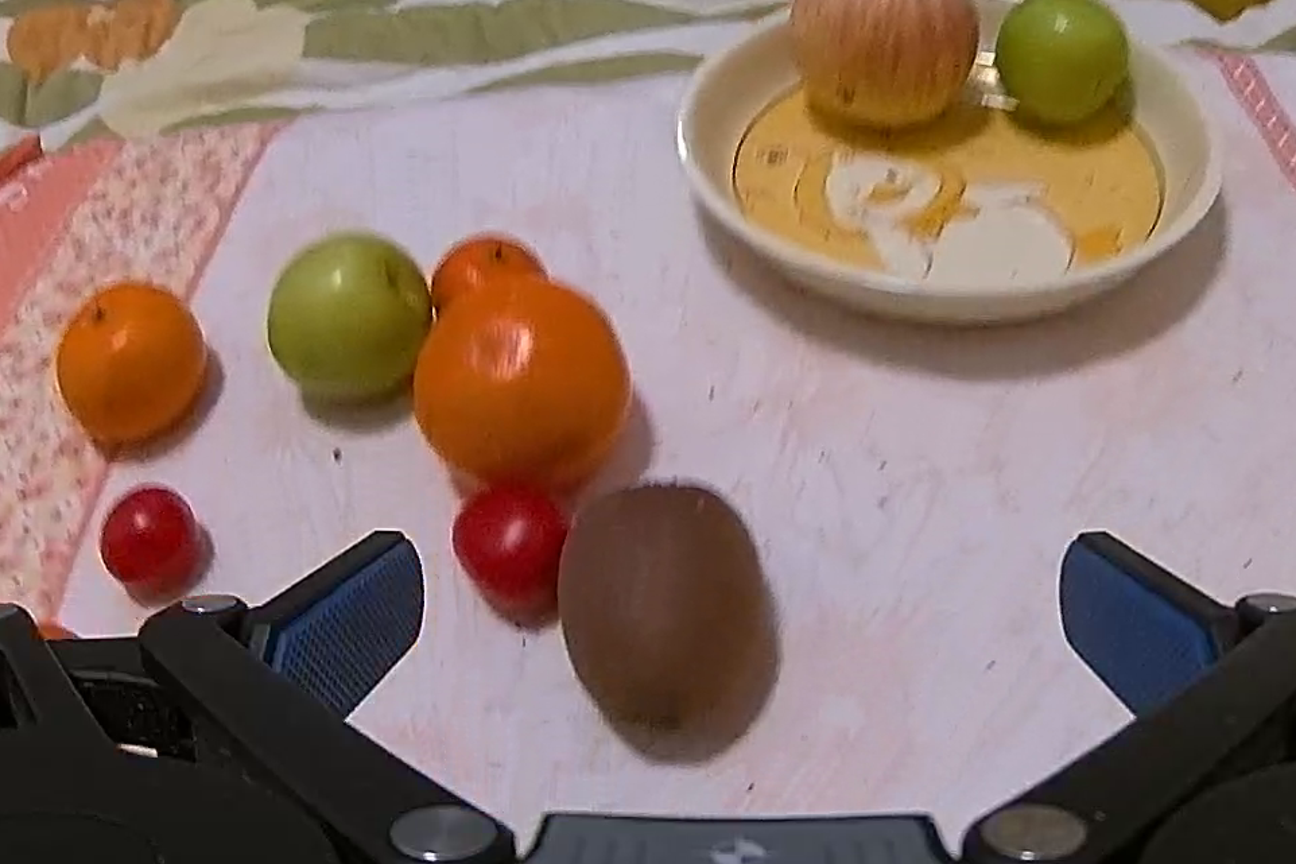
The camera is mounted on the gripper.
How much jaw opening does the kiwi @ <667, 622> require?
50 millimeters

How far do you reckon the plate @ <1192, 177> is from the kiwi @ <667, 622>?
236 millimeters

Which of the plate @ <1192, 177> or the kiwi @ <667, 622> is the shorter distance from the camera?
The kiwi

